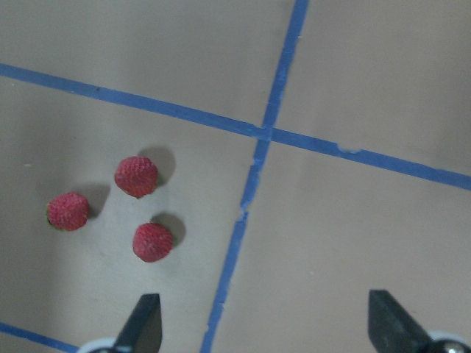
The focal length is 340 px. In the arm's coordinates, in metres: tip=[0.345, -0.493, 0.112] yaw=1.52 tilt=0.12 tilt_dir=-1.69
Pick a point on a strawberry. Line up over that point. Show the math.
Strawberry: at (68, 211)
Where the gripper would land: (270, 236)
Offset right in the picture: about -0.153 m
Offset up in the picture: about 0.025 m
Picture right, in the arm's axes = (cos(yaw), sin(yaw)) = (cos(1.52), sin(1.52)) = (0.051, 0.999)
Picture up, in the arm's axes = (-sin(yaw), cos(yaw)) = (-0.999, 0.051)
Move = offset right * picture right + offset up * picture up = -0.153 * (0.051, 0.999) + 0.025 * (-0.999, 0.051) = (-0.033, -0.152) m
Goal = tip + move = (0.345, -0.493) + (-0.033, -0.152) = (0.312, -0.645) m
Distance to move = sqrt((-0.033)^2 + (-0.152)^2) = 0.156 m
Lined up to begin with (within 0.02 m)? 0.156 >= 0.02, so no
